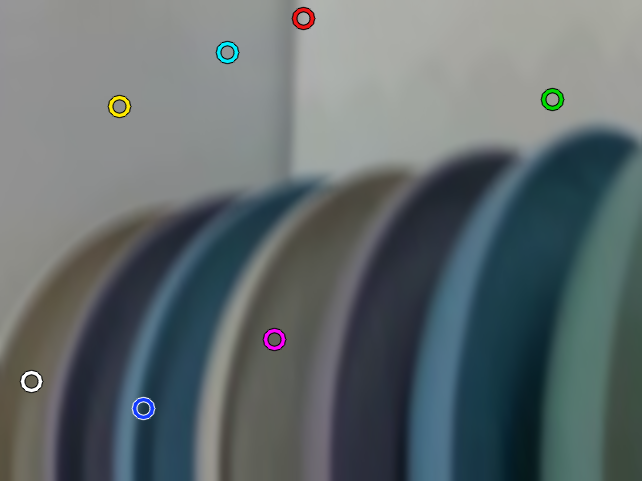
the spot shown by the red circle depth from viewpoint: 22 in
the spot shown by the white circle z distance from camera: 14 in
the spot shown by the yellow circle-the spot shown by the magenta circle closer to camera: the spot shown by the magenta circle
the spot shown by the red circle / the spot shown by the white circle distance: 11 in
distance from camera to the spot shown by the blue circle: 12 in
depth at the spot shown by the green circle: 18 in
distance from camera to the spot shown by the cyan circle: 21 in
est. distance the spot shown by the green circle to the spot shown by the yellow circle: 8 in
